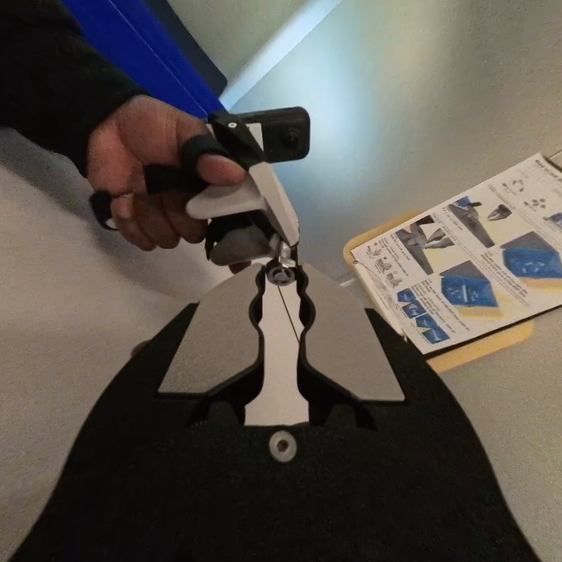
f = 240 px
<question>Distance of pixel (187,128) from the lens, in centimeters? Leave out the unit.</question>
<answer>15.8</answer>
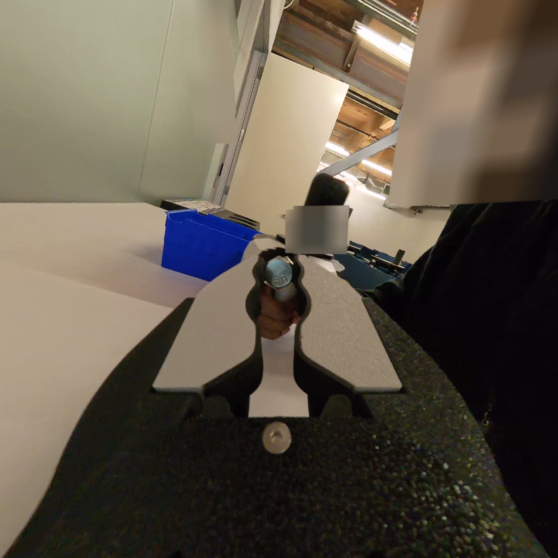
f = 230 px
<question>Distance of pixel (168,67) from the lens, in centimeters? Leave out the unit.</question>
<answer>86.0</answer>
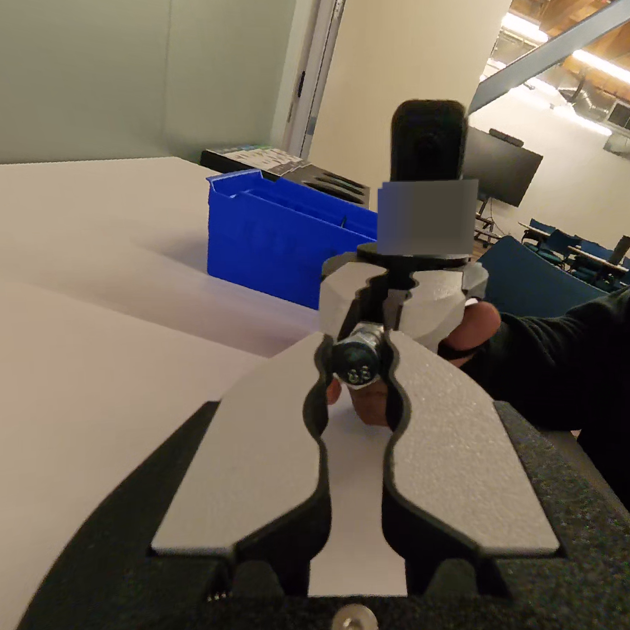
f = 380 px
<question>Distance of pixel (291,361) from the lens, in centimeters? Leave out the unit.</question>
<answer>11.2</answer>
